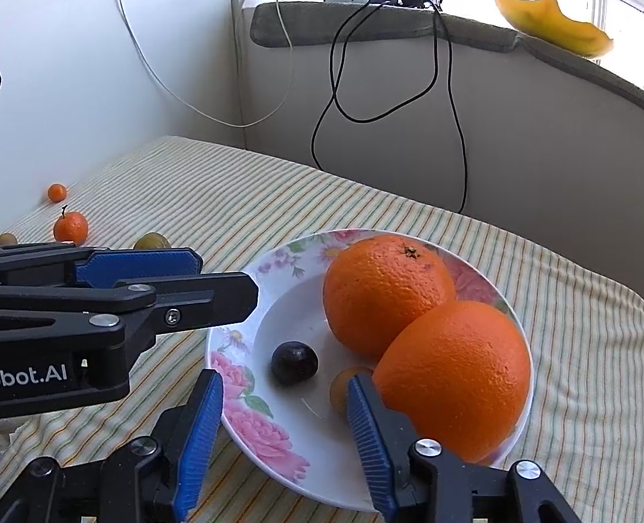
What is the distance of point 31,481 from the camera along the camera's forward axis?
0.045 m

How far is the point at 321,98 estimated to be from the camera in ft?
1.723

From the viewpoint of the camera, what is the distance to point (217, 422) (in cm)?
9.7

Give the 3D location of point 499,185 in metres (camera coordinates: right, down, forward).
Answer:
(0.263, -0.115, 0.460)

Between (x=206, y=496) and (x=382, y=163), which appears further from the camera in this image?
(x=382, y=163)

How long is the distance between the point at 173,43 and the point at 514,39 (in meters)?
0.487

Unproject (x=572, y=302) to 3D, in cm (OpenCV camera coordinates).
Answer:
(21.6, 2.8, 24.2)

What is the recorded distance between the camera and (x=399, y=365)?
125mm

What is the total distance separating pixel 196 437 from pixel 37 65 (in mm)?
468

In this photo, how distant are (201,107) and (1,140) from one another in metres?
0.343

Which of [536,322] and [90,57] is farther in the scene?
[90,57]

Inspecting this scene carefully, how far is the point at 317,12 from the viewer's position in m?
0.443

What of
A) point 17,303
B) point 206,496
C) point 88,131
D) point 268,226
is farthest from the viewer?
point 88,131

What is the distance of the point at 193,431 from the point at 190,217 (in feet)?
0.876

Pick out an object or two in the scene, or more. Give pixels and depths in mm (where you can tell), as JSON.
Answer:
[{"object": "tan fruit", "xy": [343, 384]}, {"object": "plum", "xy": [293, 363], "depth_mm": 175}, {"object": "green fruit", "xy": [152, 241]}]

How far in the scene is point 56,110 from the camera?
1.061 ft

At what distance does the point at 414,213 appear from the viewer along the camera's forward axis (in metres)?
0.324

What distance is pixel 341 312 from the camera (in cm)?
17.6
